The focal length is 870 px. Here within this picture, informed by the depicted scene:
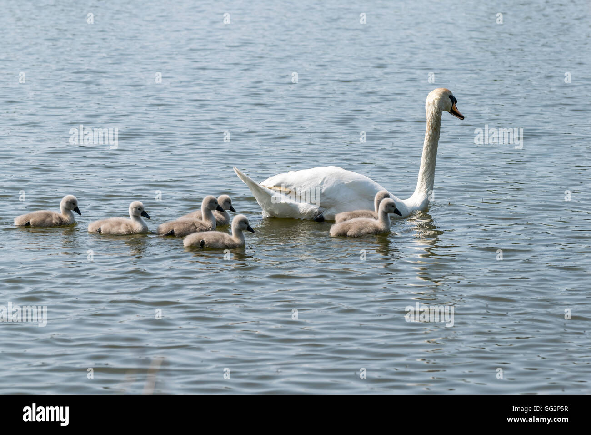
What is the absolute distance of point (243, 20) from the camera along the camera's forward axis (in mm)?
35938

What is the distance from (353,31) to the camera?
33.1 meters

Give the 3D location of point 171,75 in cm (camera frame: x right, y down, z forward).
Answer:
(-342, -393, 2398)

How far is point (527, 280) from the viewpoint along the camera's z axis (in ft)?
31.2

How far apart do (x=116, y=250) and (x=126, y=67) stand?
15.5 meters

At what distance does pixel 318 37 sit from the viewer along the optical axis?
31.5 m

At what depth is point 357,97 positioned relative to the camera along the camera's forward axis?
70.1 feet

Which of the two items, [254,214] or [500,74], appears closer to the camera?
[254,214]

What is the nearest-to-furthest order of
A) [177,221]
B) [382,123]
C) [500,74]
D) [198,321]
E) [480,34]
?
[198,321] < [177,221] < [382,123] < [500,74] < [480,34]

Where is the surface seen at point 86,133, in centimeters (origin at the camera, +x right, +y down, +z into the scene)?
(-414, -166, 1720)

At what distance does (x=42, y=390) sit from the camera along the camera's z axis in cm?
677

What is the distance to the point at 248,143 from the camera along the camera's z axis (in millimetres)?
16672

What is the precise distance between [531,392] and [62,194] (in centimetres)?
817

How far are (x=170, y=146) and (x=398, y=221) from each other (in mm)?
5808

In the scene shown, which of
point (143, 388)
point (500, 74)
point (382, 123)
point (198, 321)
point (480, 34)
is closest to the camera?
point (143, 388)

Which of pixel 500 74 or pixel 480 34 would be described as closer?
pixel 500 74

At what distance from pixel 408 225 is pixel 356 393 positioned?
5.32 meters

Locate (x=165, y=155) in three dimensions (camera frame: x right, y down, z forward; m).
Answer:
(-2.32, -1.10, 15.51)

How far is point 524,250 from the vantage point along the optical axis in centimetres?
1060

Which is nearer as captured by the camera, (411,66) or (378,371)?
(378,371)

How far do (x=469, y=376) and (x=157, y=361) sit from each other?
259 centimetres

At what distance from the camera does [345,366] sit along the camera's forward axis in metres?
7.28

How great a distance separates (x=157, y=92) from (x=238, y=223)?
1215cm
